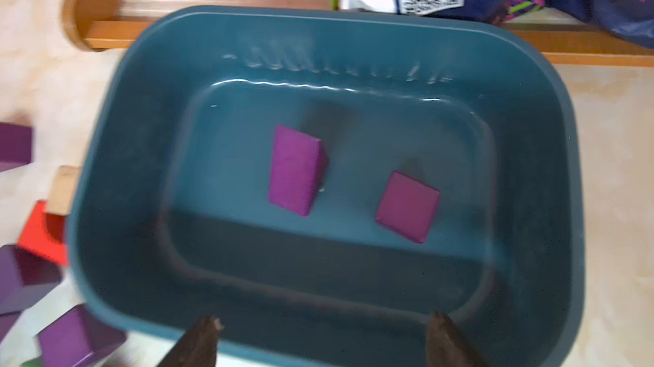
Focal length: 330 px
- Do you disagree or agree: the gripper isn't to the right of the purple cube near (406, 206) in the wrist camera image.
- Agree
- Does the purple cube near (406, 206) sit sideways between the purple wedge near (296, 172) and the image's right edge?
- Yes
- Hooking the bin near (128, 165) and towing it leftward across the picture would take it which way, away from the centre or toward the centre?
- Away from the centre
